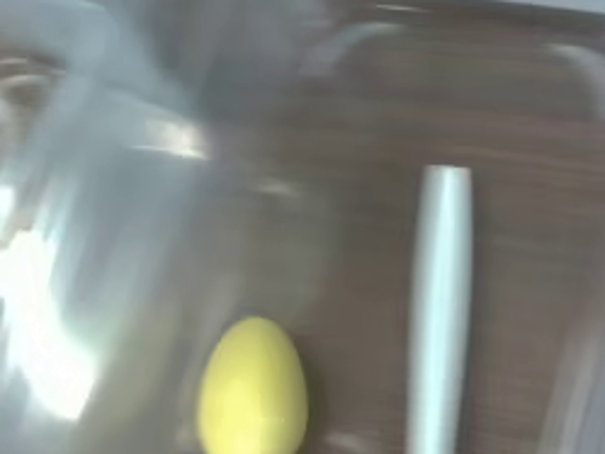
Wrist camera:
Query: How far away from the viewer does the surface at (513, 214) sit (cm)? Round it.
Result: I'd estimate 26 cm.
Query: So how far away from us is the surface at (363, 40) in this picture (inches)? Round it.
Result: Depth: 11 in.
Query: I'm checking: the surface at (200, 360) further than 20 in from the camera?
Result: no
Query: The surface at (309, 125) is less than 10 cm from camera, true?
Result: no
